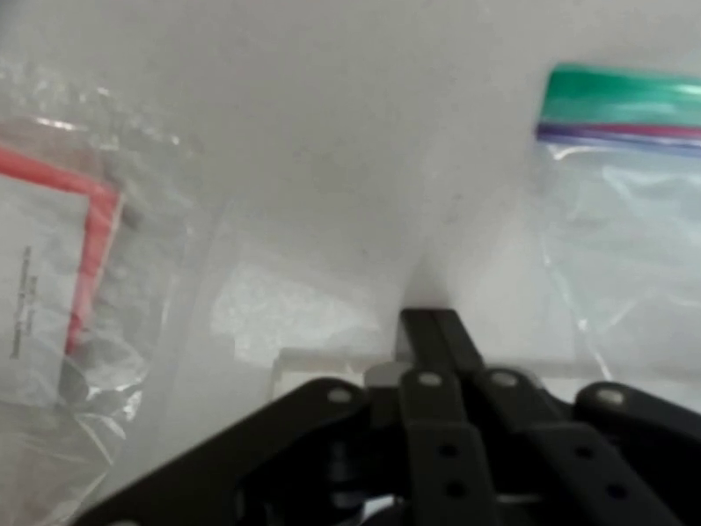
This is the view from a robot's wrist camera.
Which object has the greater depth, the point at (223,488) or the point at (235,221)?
point at (235,221)
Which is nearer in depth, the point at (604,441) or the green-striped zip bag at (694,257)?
point at (604,441)
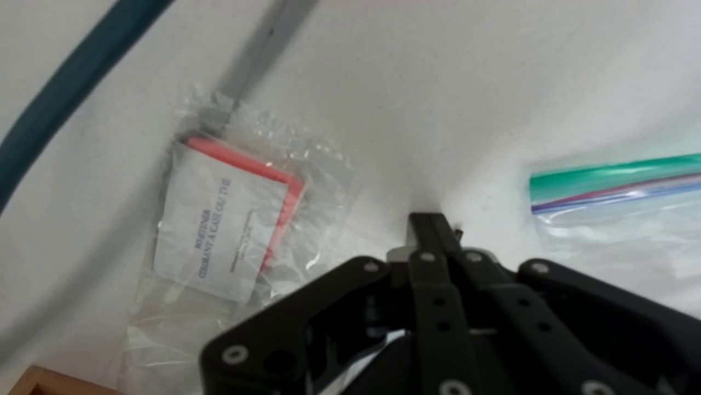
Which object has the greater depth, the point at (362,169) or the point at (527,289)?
point at (362,169)
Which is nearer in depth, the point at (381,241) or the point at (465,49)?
point at (465,49)
